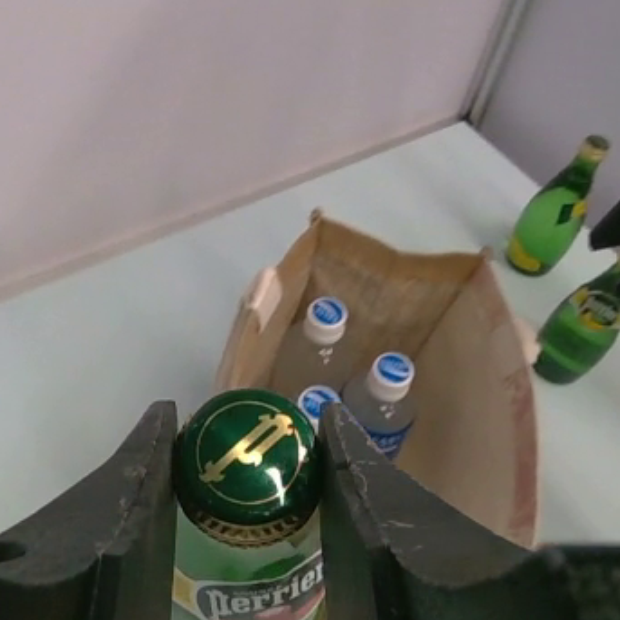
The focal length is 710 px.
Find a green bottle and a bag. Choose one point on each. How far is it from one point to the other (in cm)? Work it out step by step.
Green bottle: pixel (550, 221), depth ≈ 79.7 cm
Bag: pixel (432, 308), depth ≈ 57.6 cm
Difference across the image ≈ 21.5 cm
Depth difference = 79.7 - 57.6 = 22.1 cm
Total distance = √(difference across the image² + depth difference²) = √(21.5² + 22.1²) = 30.8 cm
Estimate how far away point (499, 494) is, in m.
0.47
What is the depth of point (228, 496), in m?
0.09
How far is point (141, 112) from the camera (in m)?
0.72
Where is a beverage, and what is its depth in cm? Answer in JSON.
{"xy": [376, 398], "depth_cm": 52.9}
